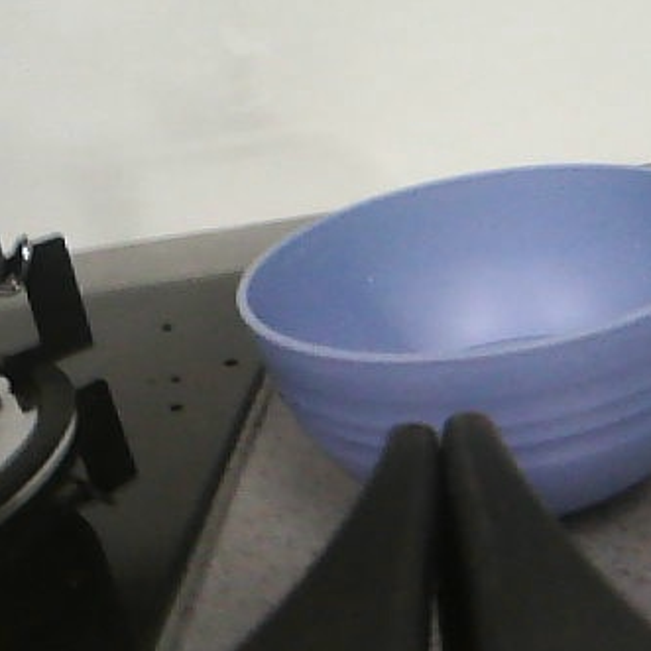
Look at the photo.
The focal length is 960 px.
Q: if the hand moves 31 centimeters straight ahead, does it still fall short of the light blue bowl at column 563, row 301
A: No
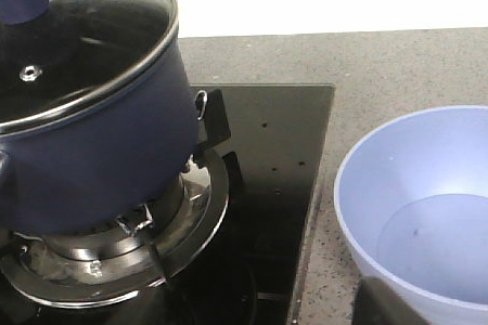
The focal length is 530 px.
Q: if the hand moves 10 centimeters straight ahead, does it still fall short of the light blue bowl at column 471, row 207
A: Yes
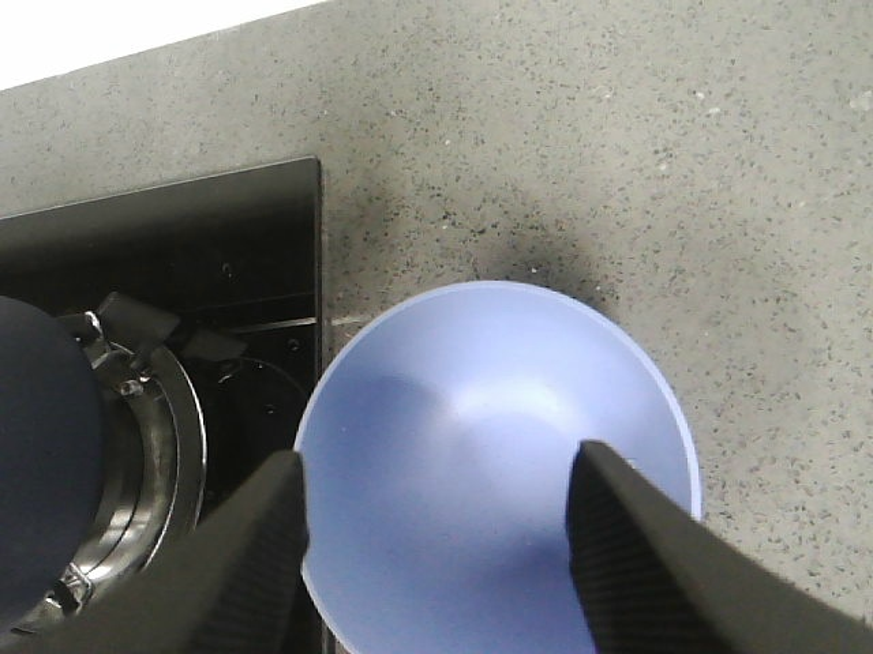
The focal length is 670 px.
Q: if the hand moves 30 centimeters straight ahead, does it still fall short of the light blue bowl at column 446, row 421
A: No
